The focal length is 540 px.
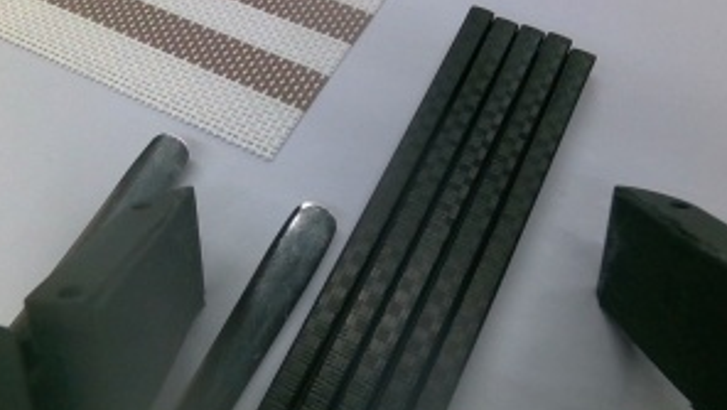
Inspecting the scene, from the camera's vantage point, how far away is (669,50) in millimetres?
130

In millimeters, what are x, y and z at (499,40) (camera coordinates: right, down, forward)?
(32, -39, 124)

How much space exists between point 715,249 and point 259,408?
72 millimetres

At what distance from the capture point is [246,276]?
0.105 m

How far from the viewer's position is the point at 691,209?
79 mm

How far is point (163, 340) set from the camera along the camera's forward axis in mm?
76

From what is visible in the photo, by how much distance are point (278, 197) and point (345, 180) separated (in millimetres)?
14

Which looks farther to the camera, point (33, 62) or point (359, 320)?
point (33, 62)

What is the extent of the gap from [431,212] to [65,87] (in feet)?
0.301

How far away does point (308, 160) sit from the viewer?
0.381 ft

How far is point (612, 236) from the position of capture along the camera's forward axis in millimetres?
86

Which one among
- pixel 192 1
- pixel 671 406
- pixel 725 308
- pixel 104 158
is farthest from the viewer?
pixel 192 1

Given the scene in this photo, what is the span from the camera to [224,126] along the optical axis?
4.72 inches

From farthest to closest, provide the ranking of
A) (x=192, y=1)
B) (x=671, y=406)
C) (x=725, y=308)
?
(x=192, y=1)
(x=671, y=406)
(x=725, y=308)

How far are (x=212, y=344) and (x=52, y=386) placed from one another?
0.041m

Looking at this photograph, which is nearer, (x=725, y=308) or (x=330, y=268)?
(x=725, y=308)

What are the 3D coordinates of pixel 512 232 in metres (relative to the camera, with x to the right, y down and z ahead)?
(0.029, 0.005, 0.104)

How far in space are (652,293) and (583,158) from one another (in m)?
0.046

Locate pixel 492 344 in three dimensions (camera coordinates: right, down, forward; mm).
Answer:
(24, 26, 99)

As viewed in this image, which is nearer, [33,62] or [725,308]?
[725,308]

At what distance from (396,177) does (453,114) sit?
0.066ft

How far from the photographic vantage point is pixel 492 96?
117mm

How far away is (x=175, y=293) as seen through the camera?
0.263 feet
